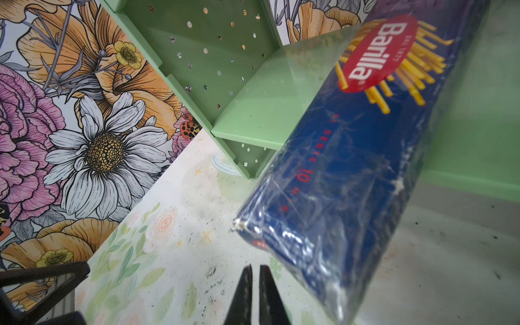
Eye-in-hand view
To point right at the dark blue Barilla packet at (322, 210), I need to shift 1.1 inches right and 1.4 inches up.
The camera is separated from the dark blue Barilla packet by 3.2 inches.
